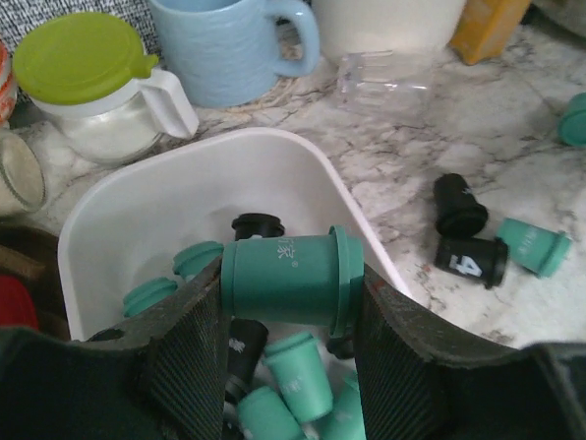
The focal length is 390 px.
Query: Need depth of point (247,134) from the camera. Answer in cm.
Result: Estimated at 24.5 cm.
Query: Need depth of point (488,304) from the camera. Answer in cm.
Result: Estimated at 26.3 cm.
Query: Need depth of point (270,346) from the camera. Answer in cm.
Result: Estimated at 21.6 cm.
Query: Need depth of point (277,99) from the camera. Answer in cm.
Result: Estimated at 34.1 cm.
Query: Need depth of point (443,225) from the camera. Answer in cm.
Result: Estimated at 26.7 cm.
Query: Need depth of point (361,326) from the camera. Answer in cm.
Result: Estimated at 11.6 cm.
